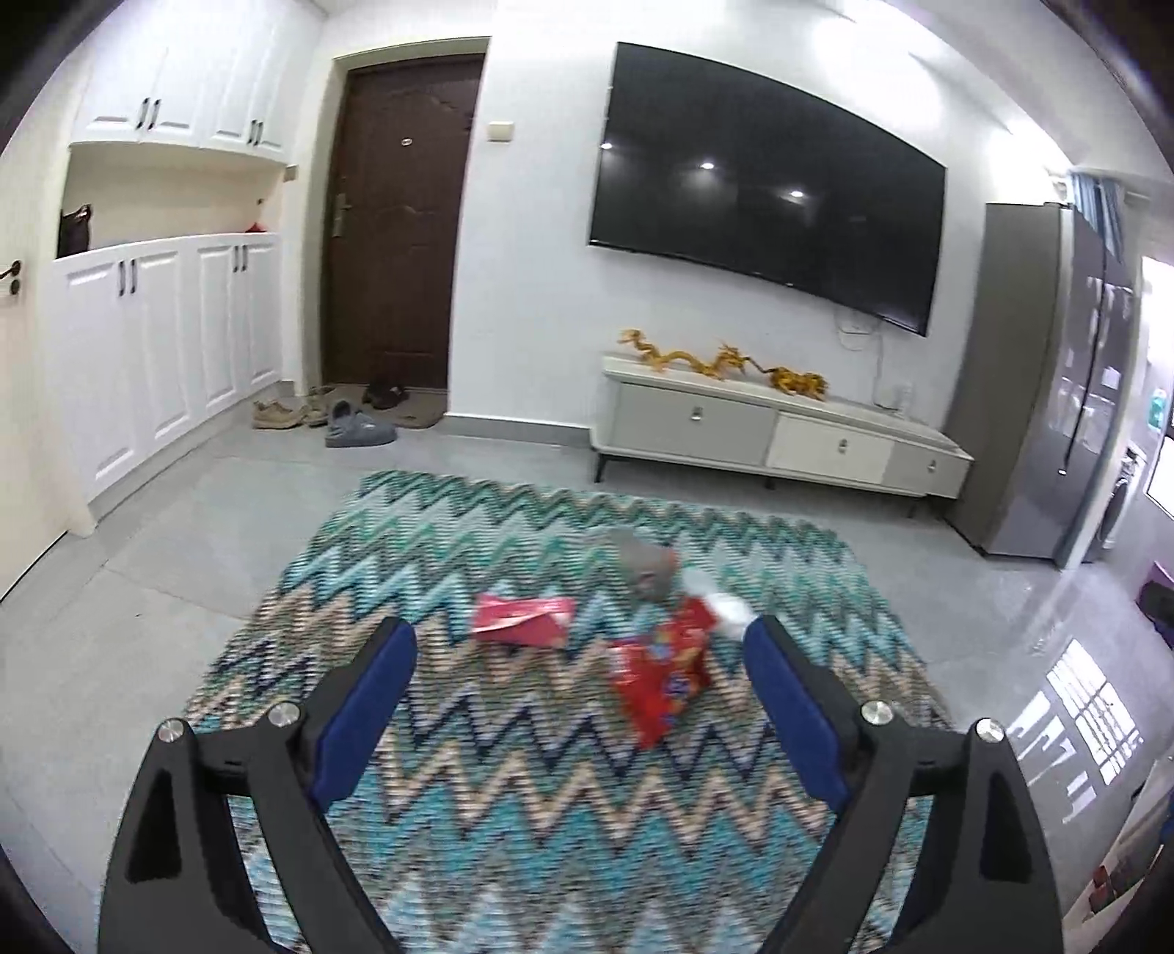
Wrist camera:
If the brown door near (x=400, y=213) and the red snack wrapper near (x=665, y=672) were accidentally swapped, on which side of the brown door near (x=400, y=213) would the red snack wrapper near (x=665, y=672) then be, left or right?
Left
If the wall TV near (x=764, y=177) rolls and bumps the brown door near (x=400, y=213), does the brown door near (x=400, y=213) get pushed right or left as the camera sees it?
Left
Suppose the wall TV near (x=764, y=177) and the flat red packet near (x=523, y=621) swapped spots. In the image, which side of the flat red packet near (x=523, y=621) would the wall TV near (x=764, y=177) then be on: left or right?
Left
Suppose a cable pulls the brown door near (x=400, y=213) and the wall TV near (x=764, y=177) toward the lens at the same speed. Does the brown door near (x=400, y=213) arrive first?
No
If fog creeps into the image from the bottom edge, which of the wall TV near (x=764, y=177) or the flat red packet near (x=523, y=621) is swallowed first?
The flat red packet
